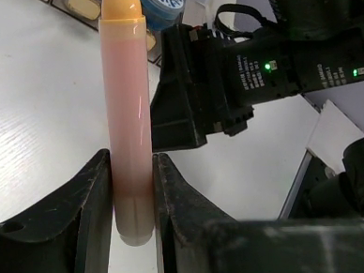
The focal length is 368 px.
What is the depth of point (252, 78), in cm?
29.6
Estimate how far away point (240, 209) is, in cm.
43.6
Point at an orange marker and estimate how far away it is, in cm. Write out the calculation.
Position in the image: (128, 96)
Edges: (104, 87), (147, 84)
Span in pixels = √((147 − 104)² + (87 − 84)²) = 43 px
Actual span ≈ 1.4 cm
Distance = focal length × actual span / span in pixels = 368 × 1.4 / 43 = 12.0 cm
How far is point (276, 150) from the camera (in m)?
0.542
